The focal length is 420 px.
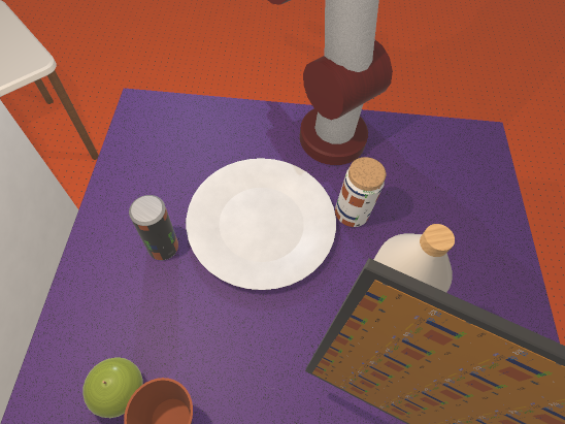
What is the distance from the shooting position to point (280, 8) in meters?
2.191

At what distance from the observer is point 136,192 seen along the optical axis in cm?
79.4

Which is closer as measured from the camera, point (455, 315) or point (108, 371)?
point (455, 315)

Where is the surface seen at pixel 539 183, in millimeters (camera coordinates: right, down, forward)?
(1040, -117, 1713)

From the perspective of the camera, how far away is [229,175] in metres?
0.805

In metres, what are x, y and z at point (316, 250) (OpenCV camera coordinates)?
(0.059, 0.067, 0.738)

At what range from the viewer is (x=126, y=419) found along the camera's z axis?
52.3 centimetres

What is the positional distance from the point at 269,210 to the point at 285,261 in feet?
0.348

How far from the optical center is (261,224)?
0.770 meters

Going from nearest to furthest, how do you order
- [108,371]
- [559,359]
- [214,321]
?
[559,359], [108,371], [214,321]

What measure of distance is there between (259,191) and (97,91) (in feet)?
4.485

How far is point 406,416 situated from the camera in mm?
503

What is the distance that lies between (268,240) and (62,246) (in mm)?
921

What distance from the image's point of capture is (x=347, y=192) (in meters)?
0.701

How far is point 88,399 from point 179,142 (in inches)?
19.43

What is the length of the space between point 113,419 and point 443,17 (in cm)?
236.7

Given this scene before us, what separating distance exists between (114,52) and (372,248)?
5.667ft

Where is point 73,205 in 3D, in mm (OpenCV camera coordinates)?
(-702, -21, 1414)

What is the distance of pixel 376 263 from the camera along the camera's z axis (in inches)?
10.15

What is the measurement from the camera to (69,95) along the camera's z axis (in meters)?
1.810

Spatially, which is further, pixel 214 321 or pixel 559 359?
pixel 214 321

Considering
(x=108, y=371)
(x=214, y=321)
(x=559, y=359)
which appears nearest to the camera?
(x=559, y=359)
